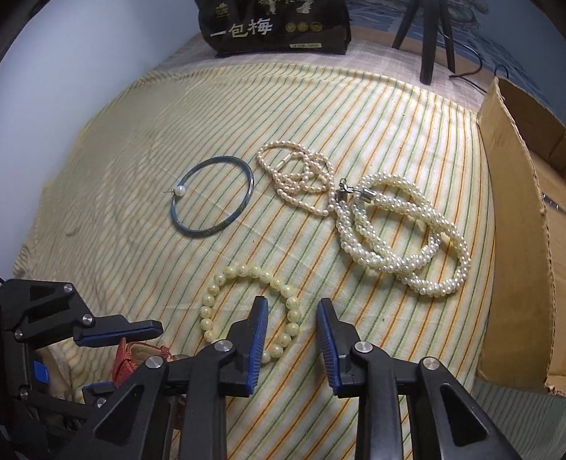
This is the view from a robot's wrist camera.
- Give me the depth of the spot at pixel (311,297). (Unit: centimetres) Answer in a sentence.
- The spot at pixel (311,297) is at a depth of 12.3 cm.
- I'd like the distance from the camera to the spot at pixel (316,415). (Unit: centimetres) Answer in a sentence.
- The spot at pixel (316,415) sits 9.4 cm from the camera.
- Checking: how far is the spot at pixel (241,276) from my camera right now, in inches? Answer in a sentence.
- Measured from the camera, the spot at pixel (241,276) is 5.3 in away.
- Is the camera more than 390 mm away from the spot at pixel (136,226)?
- no
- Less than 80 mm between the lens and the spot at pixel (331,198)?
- no
